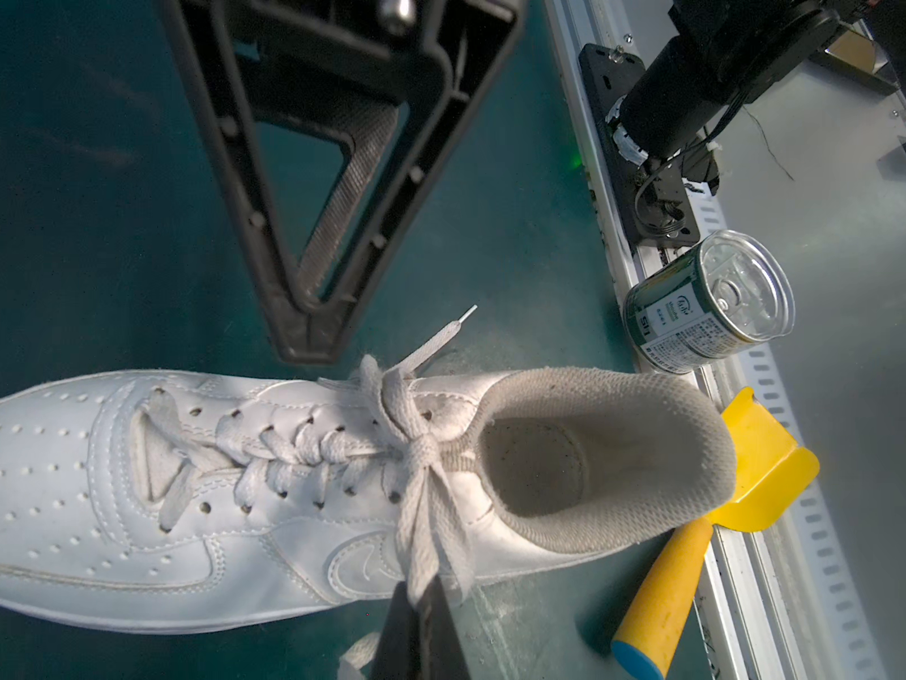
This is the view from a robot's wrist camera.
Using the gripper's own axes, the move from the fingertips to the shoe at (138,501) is 0.086 m left, 0.000 m up and 0.030 m forward.
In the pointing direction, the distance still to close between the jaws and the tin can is 0.157 m.
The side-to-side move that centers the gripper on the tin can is 0.179 m right.
